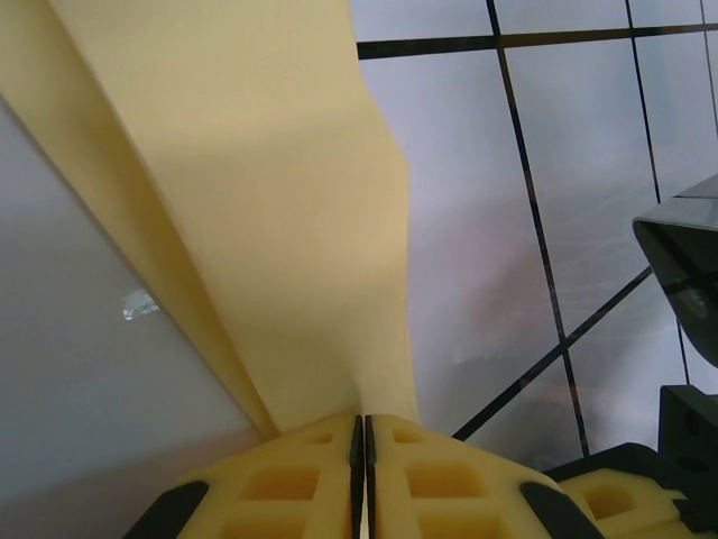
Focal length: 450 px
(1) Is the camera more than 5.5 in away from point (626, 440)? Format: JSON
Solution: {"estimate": true}
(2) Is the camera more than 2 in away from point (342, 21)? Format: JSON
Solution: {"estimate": true}
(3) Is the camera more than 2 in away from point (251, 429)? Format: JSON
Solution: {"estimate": true}
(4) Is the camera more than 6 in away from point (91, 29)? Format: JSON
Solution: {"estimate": false}
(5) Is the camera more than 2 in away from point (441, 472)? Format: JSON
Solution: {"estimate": true}
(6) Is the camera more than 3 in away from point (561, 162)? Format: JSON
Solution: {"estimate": true}
